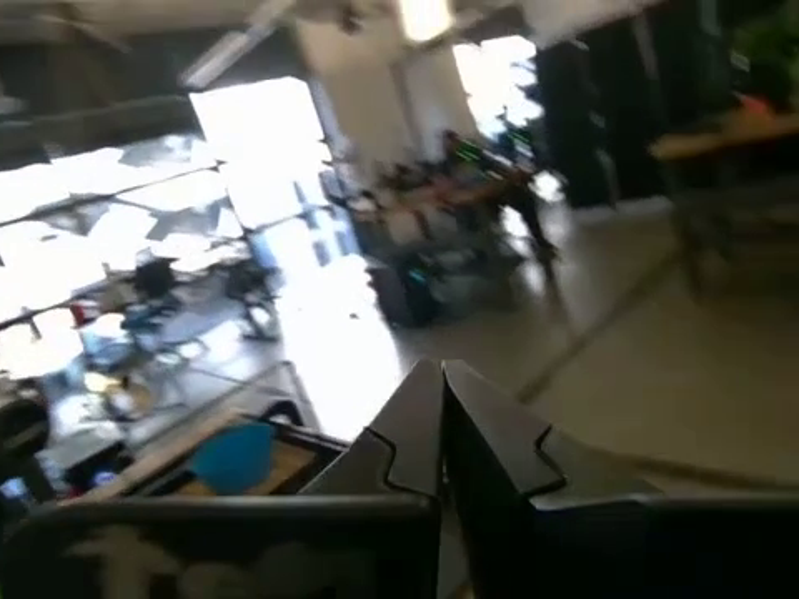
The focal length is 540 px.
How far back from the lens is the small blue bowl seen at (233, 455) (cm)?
Maybe 73.7 cm.
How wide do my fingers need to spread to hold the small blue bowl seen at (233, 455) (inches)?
4.0 in or so.
